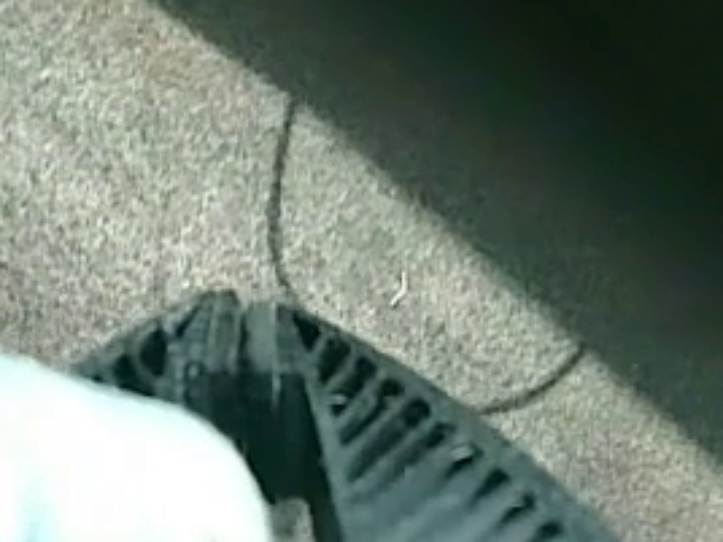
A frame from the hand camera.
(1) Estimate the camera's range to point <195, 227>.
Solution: approx. 0.288 m
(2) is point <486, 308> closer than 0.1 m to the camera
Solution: no
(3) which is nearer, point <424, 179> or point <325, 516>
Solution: point <325, 516>
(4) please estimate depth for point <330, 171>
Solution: approx. 0.304 m
